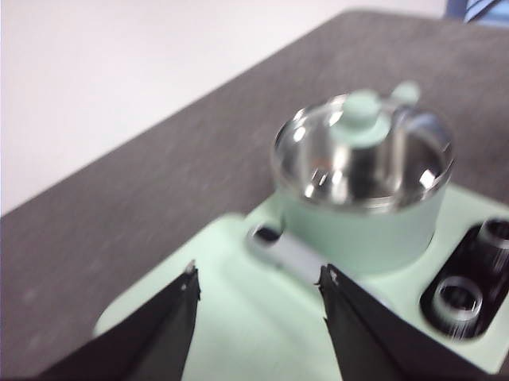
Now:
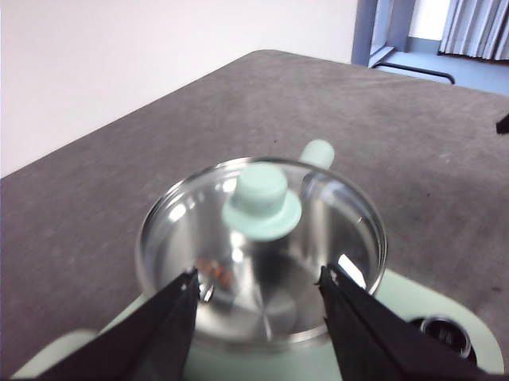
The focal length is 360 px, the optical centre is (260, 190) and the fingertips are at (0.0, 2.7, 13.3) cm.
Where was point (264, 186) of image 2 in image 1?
[363, 108]
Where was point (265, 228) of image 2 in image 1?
[361, 137]
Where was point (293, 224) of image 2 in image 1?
[382, 136]
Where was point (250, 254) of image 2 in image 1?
[347, 175]
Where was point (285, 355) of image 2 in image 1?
[369, 216]
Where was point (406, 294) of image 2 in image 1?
[472, 207]
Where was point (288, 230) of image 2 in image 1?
[378, 141]
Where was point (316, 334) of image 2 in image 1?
[393, 202]
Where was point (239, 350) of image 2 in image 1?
[341, 210]
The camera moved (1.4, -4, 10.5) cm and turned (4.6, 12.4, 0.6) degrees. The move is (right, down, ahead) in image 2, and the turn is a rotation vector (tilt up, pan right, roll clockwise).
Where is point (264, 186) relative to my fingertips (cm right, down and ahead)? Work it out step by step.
Same point in image 1: (363, 108)
Lens distortion: small
Without the rotation = (363, 108) rotated by (-4.6, -12.4, -0.6) degrees = (281, 140)
Parallax in y = 140 - 186 = -46 px
Pixels from centre = 140 - 190 = -50 px
Depth = (focal length · move down - pixels from centre · move ahead) / parallax = (360 · (-4) - (-50) · 10.5) / (-46) = (-1440 - (-525)) / (-46) = -915 / (-46) = 19.9 cm
Right of the camera = (x - centre x) · depth / focal length = (264 - 260) · 19.9 / 360 = 0.2 cm
Down from the camera = (y - centre y) · depth / focal length = (186 - 190) · 19.9 / 360 = -0.2 cm
Offset = (right, down, depth) - fingertips = (0.2, -0.2, 19.9) - (0.0, 2.7, 13.3) = (0.2, -2.9, 6.6) cm
Is that point where the fingertips would close? no
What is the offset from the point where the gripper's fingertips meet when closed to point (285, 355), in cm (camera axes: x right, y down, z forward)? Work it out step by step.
Same point in image 1: (369, 216)
Lens distortion: small
Without the rotation = (369, 216) rotated by (-4.6, -12.4, -0.6) degrees = (289, 243)
Parallax in y = 243 - 355 = -112 px
Pixels from centre = 243 - 190 = 53 px
Depth = (focal length · move down - pixels from centre · move ahead) / parallax = (360 · (-4) - 53 · 10.5) / (-112) = (-1440 - 556.5) / (-112) = -1996.5 / (-112) = 17.8 cm
Right of the camera = (x - centre x) · depth / focal length = (285 - 260) · 17.8 / 360 = 1.2 cm
Down from the camera = (y - centre y) · depth / focal length = (355 - 190) · 17.8 / 360 = 8.2 cm
Offset = (right, down, depth) - fingertips = (1.2, 8.2, 17.8) - (0.0, 2.7, 13.3) = (1.2, 5.5, 4.5) cm
Is that point where the fingertips would close? no
